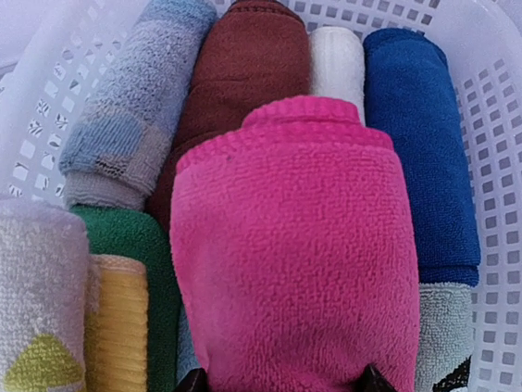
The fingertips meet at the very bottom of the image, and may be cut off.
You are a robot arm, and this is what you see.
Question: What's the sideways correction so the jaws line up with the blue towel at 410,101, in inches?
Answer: Approximately 2.9 in right.

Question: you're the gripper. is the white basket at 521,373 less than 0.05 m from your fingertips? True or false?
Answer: false

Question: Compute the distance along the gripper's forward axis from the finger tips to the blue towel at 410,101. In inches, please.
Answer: Around 4.2 in forward.

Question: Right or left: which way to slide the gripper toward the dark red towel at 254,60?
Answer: Left.

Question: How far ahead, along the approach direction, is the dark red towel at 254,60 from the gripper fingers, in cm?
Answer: 11.0 cm along the approach axis.

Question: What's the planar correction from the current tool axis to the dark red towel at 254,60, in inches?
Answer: You'd move 0.5 in left and 3.9 in up.

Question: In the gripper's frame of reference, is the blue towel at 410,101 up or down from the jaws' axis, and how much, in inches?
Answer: Go 3.2 in up.

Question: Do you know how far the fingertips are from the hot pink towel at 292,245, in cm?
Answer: I estimate 5.1 cm.

